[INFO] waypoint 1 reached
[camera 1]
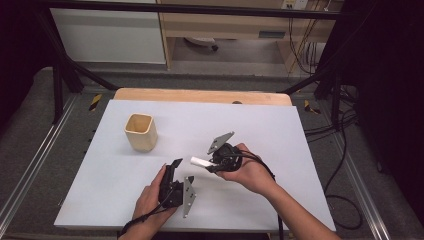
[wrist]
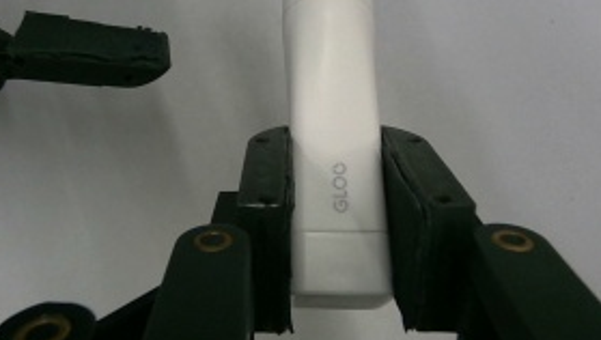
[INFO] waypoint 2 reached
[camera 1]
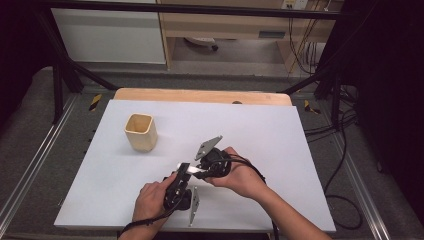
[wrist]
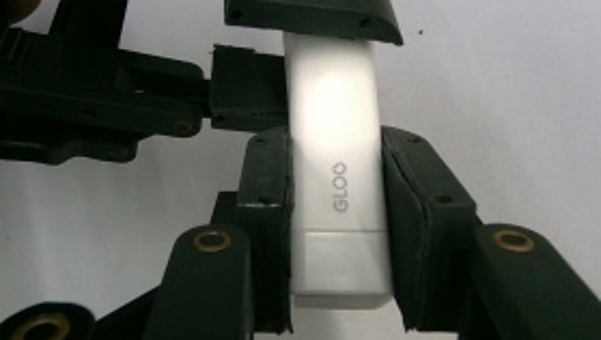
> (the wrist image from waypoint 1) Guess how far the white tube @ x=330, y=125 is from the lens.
3.2 inches
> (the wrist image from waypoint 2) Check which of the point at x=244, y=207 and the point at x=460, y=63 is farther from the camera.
the point at x=460, y=63
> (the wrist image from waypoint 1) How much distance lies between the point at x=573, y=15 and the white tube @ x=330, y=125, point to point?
7.1 inches
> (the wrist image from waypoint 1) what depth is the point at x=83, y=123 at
7.2 inches
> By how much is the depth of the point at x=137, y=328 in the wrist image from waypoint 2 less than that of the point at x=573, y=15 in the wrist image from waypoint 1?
5.5 inches
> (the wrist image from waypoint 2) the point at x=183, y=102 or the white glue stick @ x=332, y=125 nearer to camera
the white glue stick @ x=332, y=125
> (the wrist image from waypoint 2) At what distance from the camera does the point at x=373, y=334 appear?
7.1 inches
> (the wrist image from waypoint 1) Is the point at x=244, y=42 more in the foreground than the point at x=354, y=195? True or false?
false
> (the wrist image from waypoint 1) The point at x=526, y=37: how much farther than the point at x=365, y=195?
4.7 inches
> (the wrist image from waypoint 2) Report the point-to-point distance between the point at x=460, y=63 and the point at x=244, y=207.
6.7 inches
